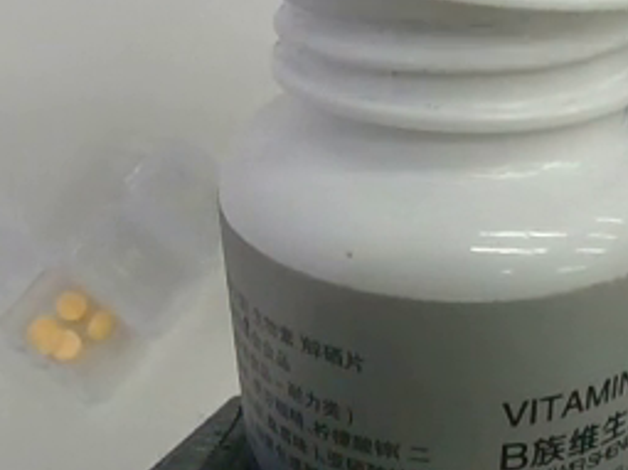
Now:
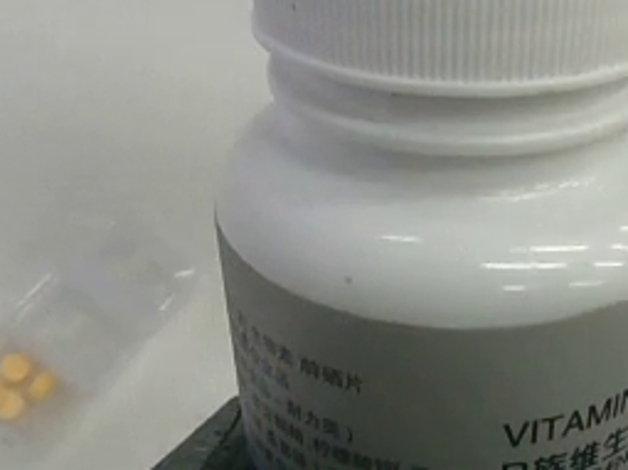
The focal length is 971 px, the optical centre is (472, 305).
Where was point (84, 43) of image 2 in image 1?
out of view
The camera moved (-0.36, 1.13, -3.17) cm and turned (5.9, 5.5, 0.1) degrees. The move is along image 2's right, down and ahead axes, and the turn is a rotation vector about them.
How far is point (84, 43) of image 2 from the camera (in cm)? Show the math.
Match in image 1: out of view, so can't triangulate
Depth: about 38.5 cm
